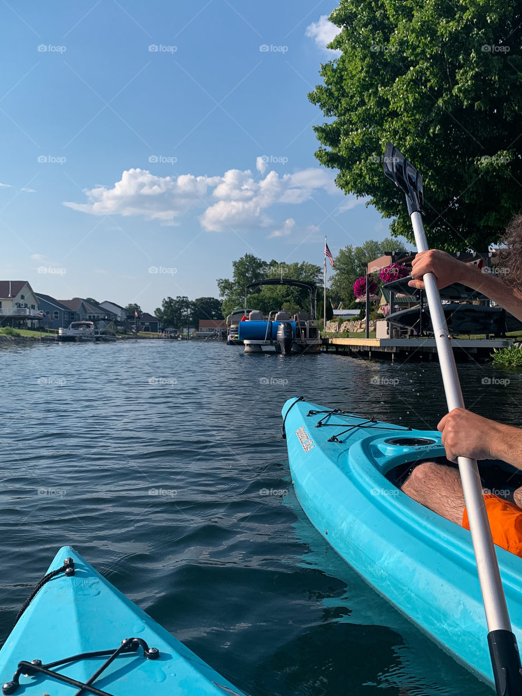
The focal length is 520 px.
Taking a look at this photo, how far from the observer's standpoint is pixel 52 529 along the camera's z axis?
13.3ft

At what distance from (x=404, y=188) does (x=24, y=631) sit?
309cm

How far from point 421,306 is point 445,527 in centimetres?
1448

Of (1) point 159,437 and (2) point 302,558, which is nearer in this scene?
(2) point 302,558

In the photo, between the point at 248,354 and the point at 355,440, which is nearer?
the point at 355,440

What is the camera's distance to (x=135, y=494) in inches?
192

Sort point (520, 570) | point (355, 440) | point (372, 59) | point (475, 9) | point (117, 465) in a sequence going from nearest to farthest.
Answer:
point (520, 570) < point (355, 440) < point (117, 465) < point (475, 9) < point (372, 59)

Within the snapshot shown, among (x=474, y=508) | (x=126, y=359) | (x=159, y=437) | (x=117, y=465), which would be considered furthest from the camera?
(x=126, y=359)

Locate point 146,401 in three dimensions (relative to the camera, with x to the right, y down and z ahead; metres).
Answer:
(-2.34, 1.09, 10.73)

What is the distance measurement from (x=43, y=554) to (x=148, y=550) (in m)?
0.72

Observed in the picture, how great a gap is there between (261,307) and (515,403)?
64856mm

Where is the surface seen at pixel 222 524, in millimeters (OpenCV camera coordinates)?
(-307, 1419, 4206)

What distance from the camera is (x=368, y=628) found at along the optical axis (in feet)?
9.08

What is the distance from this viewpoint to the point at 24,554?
3.63 metres

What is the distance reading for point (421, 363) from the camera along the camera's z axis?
61.0ft

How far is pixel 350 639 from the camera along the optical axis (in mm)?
2681

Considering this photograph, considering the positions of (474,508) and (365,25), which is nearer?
(474,508)

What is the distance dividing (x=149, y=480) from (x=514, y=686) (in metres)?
4.27

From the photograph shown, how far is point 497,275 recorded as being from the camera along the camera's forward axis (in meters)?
2.75

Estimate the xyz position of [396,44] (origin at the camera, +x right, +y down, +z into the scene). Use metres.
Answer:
(3.74, -8.38, 14.45)

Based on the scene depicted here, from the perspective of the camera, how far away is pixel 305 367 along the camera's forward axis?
59.6 ft

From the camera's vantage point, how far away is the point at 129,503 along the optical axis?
4662mm

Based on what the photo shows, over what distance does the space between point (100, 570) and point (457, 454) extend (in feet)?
8.27
